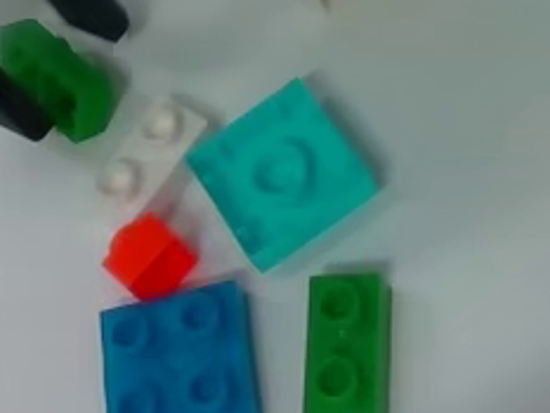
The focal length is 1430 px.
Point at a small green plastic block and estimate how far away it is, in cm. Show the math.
Position in the image: (60, 79)
Edge pixels: (12, 24), (108, 126)
Span in pixels = √((108 − 12)² + (126 − 24)²) = 140 px
Physical span ≈ 3.5 cm
Distance = focal length × physical span ÷ span in pixels = 1430 × 3.5 ÷ 140 = 35.8 cm
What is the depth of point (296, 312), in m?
0.307
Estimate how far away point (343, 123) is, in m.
0.325
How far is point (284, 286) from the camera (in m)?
0.310
